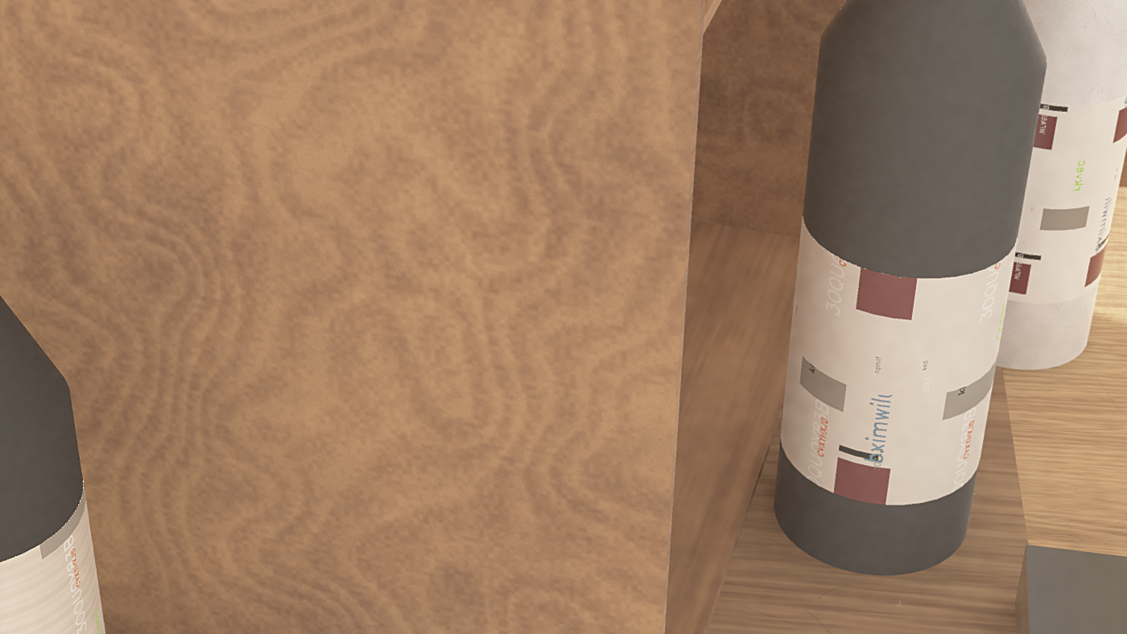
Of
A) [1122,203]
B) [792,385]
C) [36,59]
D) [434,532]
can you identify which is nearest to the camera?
[36,59]

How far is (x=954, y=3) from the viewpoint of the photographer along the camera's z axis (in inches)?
29.50

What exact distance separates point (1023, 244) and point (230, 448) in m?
0.42

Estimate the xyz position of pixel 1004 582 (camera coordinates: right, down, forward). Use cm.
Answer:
(19.2, 11.6, 88.2)

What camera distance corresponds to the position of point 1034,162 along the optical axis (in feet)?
3.12

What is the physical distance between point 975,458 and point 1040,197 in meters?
0.15

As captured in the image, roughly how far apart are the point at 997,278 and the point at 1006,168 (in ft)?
0.18

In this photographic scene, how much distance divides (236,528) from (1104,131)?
1.474 ft

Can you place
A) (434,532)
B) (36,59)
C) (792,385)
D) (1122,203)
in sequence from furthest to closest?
(1122,203) > (792,385) > (434,532) > (36,59)

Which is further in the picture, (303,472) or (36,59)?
(303,472)

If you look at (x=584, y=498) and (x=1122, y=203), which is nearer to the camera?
(x=584, y=498)

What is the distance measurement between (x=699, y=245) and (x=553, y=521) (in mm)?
404

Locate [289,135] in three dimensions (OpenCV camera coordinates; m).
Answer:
(-0.089, -0.059, 0.657)

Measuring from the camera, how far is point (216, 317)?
708 millimetres

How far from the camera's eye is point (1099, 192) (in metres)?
0.96

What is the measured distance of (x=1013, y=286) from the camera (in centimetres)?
98.9

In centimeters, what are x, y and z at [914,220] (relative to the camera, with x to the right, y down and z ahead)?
(13.6, -3.7, 78.3)

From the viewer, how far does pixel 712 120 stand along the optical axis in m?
1.08

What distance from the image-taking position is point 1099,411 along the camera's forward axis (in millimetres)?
988

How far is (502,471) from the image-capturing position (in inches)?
27.90

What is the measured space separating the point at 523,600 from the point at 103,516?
0.17 metres

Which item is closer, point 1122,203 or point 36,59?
point 36,59

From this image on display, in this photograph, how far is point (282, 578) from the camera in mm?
769
